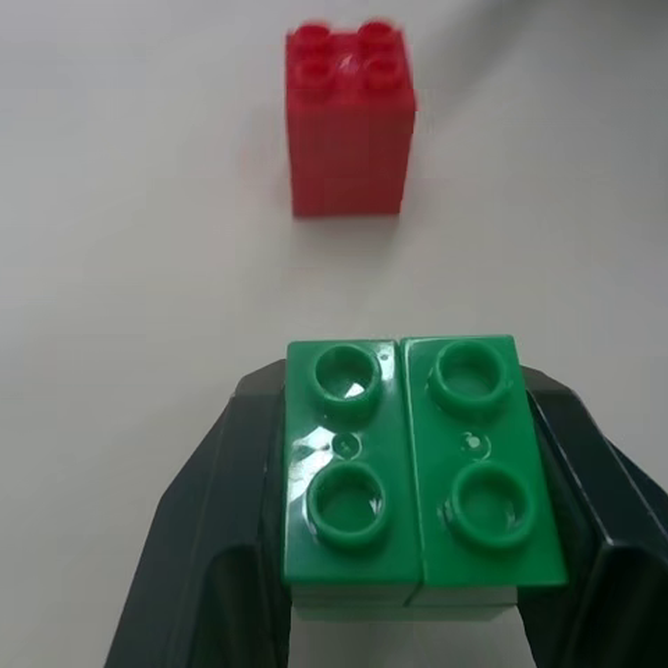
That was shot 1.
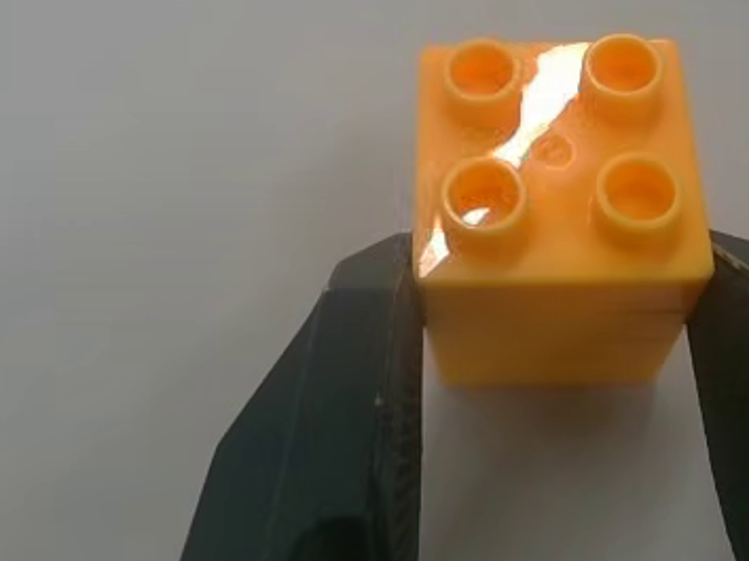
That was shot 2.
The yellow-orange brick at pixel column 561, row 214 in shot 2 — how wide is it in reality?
3.1 cm
